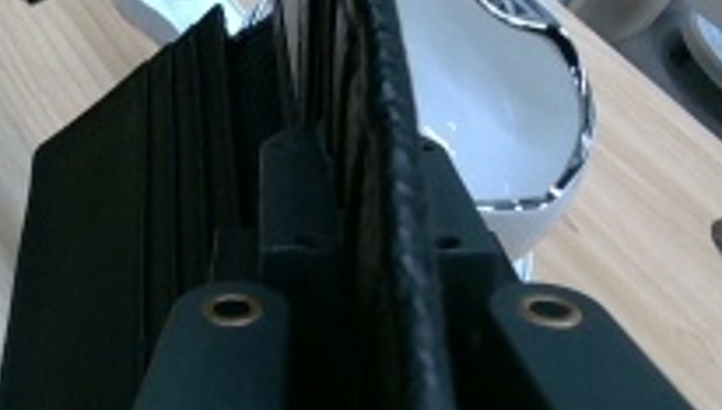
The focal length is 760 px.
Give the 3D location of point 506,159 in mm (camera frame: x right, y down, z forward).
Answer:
(47, -16, 258)

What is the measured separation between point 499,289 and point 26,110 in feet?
0.906

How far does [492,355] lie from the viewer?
72 mm

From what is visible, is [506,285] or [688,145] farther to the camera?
[688,145]

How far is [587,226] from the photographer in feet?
1.334

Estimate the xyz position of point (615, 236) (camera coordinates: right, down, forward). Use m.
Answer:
(0.129, 0.015, 0.411)

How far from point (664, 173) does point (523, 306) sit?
0.429 metres

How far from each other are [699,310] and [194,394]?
1.259ft

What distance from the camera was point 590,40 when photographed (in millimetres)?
549

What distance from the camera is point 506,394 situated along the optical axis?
6.9cm

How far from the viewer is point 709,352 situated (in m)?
0.382

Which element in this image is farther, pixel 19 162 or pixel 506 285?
pixel 19 162

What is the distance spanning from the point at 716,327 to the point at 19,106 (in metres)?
0.342

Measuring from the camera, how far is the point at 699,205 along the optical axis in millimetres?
463

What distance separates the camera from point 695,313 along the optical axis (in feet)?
1.300

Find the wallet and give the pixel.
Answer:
(348,15)

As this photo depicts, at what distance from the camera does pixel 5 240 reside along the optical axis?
26.3 centimetres
